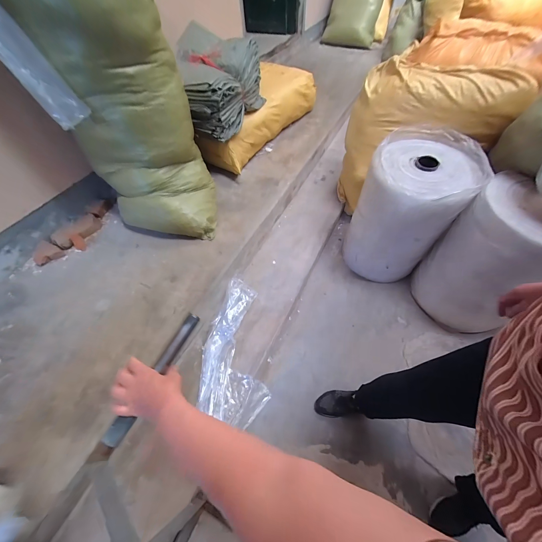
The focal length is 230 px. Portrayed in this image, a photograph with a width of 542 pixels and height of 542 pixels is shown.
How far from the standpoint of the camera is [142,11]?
0.869 m

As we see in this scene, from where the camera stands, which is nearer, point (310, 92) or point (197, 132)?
point (197, 132)

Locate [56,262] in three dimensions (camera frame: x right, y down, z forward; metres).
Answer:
(-1.165, -0.044, 1.255)

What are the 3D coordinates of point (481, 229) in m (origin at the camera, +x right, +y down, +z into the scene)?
(0.813, -0.161, 0.893)

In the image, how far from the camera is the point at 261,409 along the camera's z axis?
3.348 ft

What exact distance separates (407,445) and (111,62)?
1.954m

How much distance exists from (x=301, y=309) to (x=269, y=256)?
36.8cm

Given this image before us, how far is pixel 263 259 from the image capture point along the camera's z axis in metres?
1.390

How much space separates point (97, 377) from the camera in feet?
3.078

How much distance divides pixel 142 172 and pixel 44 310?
823 millimetres

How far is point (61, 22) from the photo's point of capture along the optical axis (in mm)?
804

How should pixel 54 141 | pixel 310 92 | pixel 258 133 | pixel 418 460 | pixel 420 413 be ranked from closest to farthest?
pixel 420 413 < pixel 418 460 < pixel 54 141 < pixel 258 133 < pixel 310 92

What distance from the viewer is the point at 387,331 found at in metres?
1.214

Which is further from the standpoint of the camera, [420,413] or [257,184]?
[257,184]

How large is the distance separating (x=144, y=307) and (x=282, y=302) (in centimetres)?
71.1

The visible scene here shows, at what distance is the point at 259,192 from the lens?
1.536m

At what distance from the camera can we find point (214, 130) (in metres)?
1.356

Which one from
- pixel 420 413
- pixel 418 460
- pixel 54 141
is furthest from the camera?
pixel 54 141

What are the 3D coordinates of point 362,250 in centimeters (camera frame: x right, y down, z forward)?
(47.1, -10.6, 119.3)

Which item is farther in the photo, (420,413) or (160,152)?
(160,152)

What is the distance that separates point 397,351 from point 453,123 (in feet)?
3.580

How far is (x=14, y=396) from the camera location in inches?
36.13

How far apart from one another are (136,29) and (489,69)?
1.474 metres
